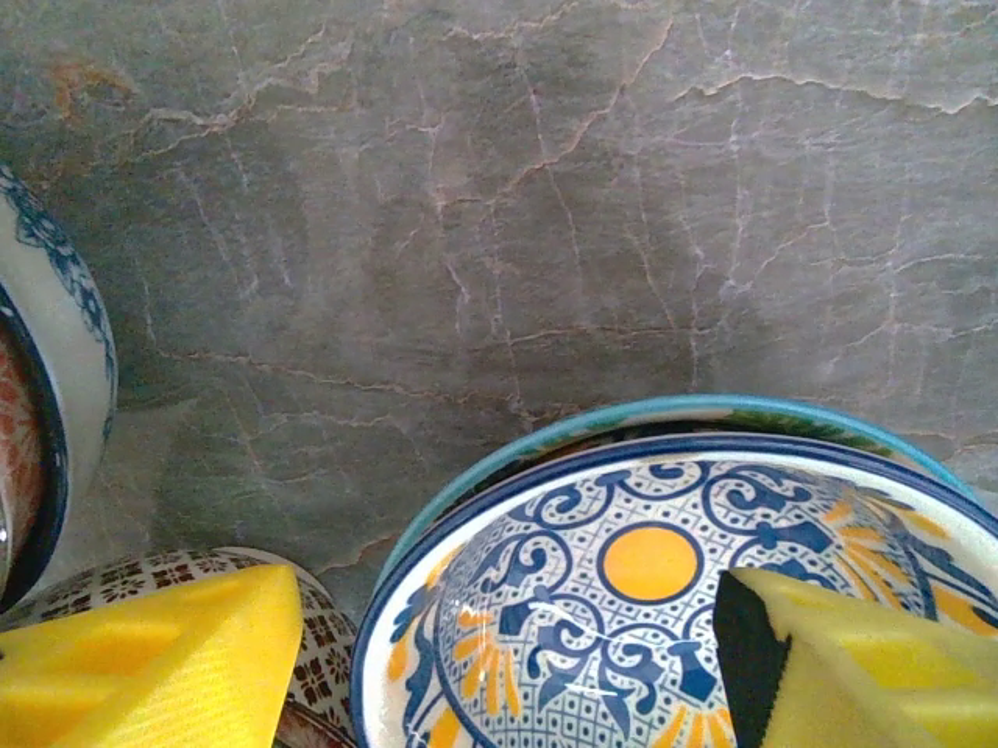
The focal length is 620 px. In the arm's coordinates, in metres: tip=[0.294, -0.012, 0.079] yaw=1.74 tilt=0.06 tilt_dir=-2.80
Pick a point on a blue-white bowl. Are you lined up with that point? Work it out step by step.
Blue-white bowl: at (655, 561)
Where the gripper would land: (503, 408)
Error right in the image ≈ 0.036 m
Error up in the image ≈ -0.031 m
Image right, in the arm's axes = (cos(yaw), sin(yaw)) = (cos(1.74), sin(1.74)) = (-0.168, 0.986)
Image up, in the arm's axes = (-sin(yaw), cos(yaw)) = (-0.986, -0.168)
Move = error right × image right + error up × image up = 0.036 × (-0.168, 0.986) + (-0.031) × (-0.986, -0.168) = (0.025, 0.041) m
Target = tip + move = (0.294, -0.012) + (0.025, 0.041) = (0.319, 0.029) m
Length of the move = √(0.025² + 0.041²) = 0.048 m
Lined up (within 0.02 m)? 0.048 ≥ 0.02, so no
